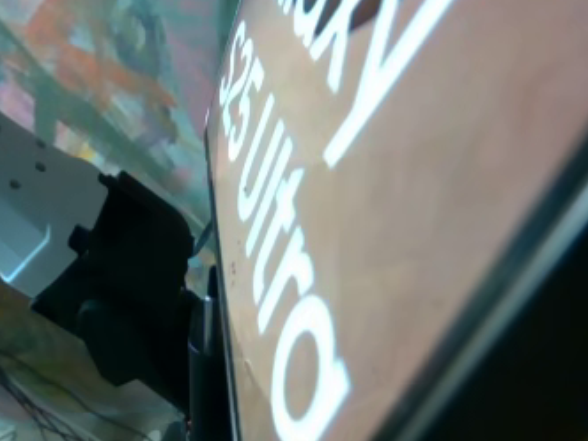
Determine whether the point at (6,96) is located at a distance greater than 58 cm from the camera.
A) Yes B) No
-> A
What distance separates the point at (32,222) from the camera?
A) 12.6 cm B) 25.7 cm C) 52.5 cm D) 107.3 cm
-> B
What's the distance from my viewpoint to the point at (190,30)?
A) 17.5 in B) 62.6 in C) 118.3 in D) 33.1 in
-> D
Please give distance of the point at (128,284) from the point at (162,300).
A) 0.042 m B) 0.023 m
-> B
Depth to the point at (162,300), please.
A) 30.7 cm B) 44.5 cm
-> A
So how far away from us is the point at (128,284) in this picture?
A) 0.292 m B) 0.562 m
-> A
